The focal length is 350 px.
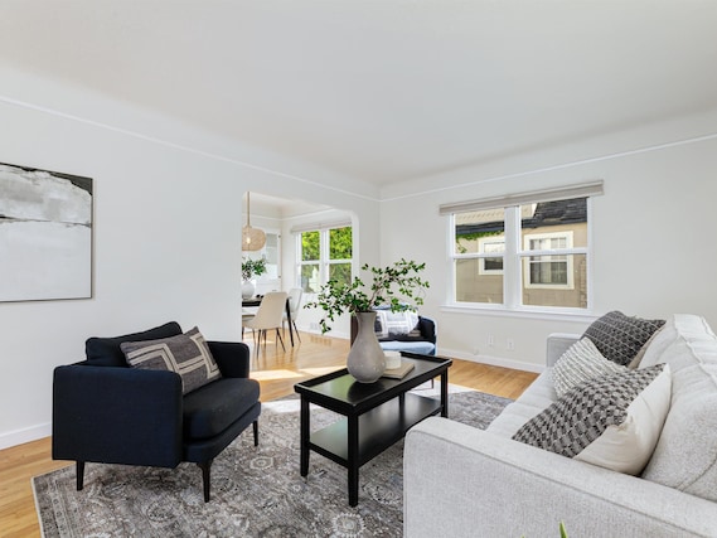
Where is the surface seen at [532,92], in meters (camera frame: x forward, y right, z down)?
(2.56, 1.29, -1.31)

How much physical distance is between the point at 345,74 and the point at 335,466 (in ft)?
8.01

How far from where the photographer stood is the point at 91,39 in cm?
199

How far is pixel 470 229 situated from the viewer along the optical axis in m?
4.39

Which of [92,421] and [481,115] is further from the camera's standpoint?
[481,115]

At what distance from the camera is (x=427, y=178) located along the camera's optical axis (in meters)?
4.69

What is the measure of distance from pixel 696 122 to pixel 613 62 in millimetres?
1452

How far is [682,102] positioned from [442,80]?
2015 mm

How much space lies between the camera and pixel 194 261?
314 centimetres

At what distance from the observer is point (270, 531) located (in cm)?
151

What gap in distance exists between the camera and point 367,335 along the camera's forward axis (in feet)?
6.76

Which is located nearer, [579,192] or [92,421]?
[92,421]

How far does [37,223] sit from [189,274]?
1.06 m

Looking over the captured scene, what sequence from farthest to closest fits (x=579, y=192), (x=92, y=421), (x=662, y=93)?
(x=579, y=192), (x=662, y=93), (x=92, y=421)

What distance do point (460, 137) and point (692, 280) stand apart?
2.38m

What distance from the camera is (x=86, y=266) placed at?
8.30ft

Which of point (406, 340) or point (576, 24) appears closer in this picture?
point (576, 24)

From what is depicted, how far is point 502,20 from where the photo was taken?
1.83 meters

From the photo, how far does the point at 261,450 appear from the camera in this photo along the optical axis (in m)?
2.17

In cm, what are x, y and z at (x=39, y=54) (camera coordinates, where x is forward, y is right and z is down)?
(213, -192, -129)

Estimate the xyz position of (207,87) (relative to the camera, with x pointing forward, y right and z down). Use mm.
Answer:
(2487, -1073, -1291)

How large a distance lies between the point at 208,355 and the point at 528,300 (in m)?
3.37

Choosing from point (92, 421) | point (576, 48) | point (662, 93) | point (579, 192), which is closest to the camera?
point (92, 421)
